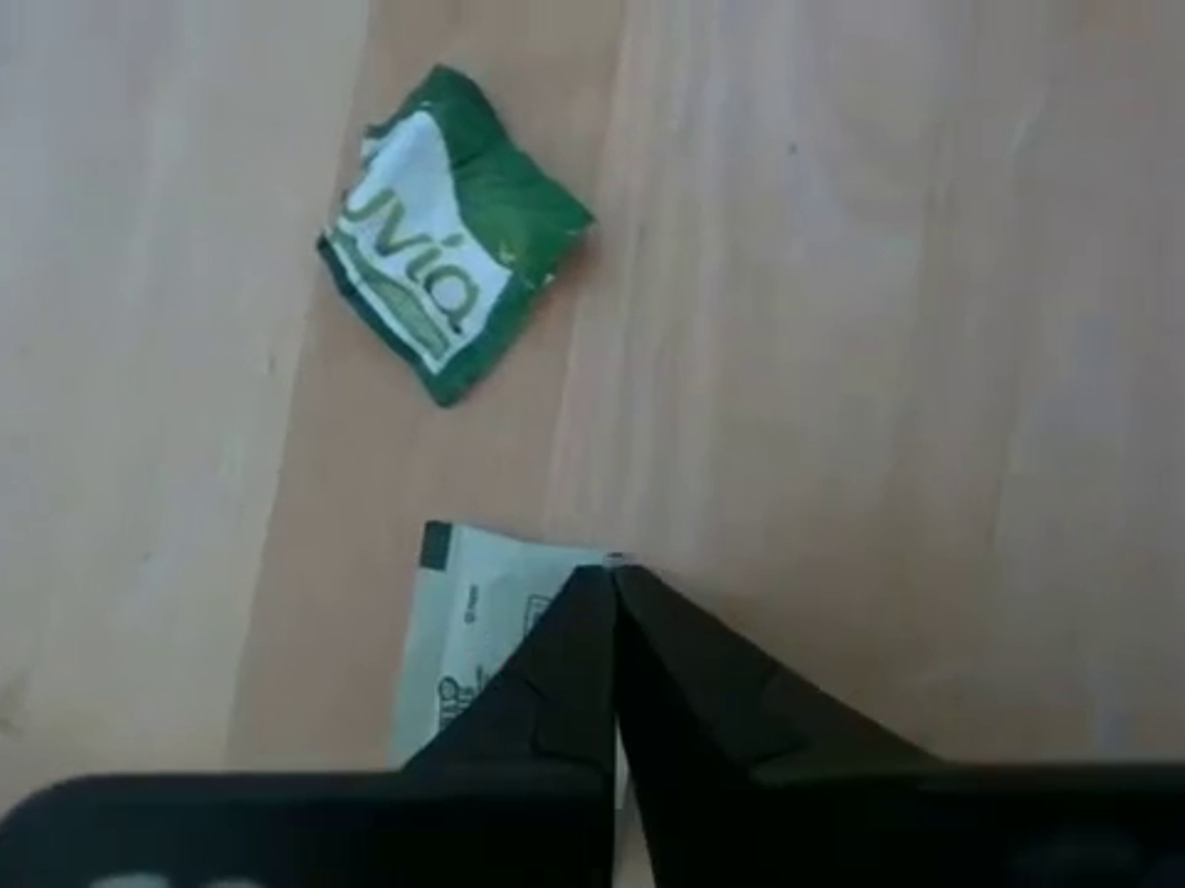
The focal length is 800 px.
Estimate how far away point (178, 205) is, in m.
0.136
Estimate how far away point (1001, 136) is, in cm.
9.2
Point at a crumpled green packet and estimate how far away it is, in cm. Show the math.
Pixel: (450, 235)
Edges: (358, 312), (533, 159)
Size in pixels = sqrt((533 - 358)^2 + (312 - 159)^2) = 232 px
Real size ≈ 3.3 cm
Distance from the camera = focal length * real size / size in pixels = 800 * 3.3 / 232 = 11.4 cm
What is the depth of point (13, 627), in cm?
14.2
